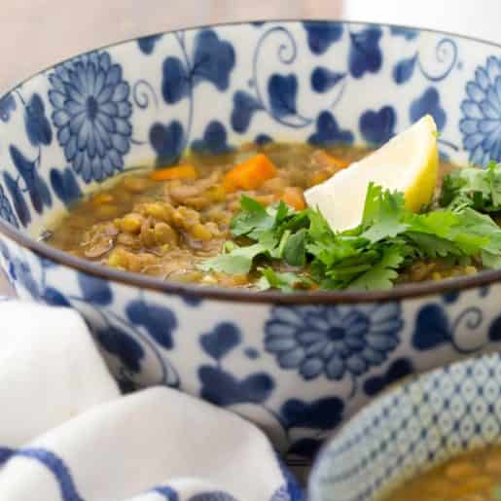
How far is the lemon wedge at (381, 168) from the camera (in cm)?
75.1
